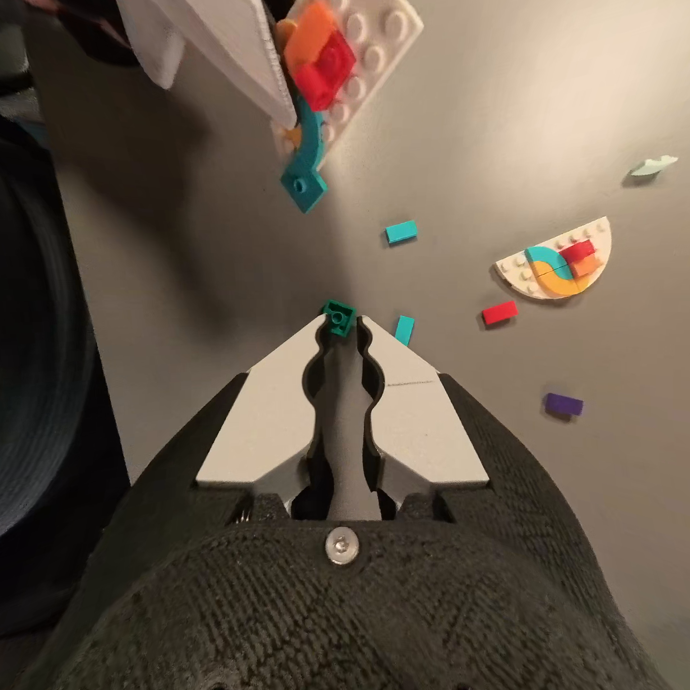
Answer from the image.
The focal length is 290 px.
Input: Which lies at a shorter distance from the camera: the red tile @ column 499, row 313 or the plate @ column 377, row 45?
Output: the plate
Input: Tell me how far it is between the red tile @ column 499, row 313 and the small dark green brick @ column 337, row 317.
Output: 3.4 inches
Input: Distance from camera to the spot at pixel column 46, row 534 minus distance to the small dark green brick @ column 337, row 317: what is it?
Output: 2.5 inches
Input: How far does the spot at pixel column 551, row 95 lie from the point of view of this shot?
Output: 6.3 inches
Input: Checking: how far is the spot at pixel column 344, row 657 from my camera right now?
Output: 1.5 inches
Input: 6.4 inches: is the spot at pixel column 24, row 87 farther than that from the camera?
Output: yes
